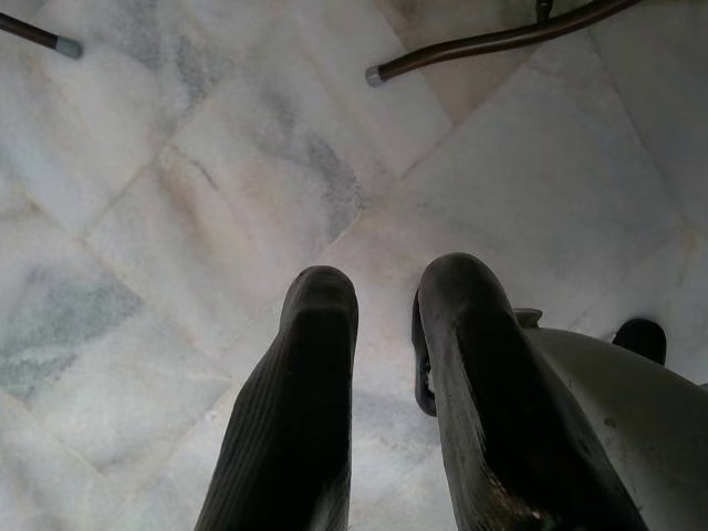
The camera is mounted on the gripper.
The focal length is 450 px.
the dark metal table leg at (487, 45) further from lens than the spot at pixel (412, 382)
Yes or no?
No.
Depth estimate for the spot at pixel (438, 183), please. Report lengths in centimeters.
65.3 cm.
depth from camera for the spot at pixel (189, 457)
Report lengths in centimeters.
69.7 cm.
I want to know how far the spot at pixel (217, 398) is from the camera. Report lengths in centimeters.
68.7 cm.
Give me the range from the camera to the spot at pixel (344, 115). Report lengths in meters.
0.654 m.
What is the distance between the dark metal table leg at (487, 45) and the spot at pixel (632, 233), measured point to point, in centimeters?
32.7 cm.
